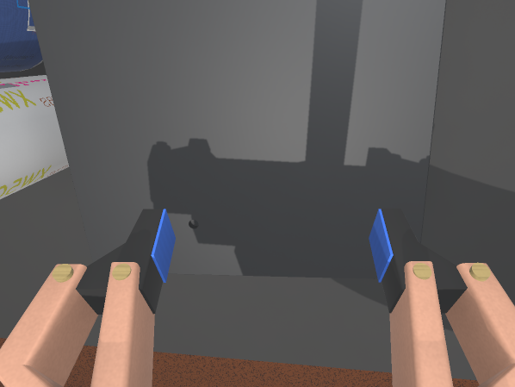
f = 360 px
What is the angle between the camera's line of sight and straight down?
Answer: 24 deg
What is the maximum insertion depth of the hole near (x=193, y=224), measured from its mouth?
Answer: 0.003 m
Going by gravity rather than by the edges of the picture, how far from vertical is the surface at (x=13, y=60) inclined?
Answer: 0 deg
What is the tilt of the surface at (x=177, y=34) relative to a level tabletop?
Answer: 0 deg
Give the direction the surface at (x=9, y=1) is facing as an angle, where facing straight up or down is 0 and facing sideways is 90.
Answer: 90 deg
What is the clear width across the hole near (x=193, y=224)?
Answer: 0.005 m
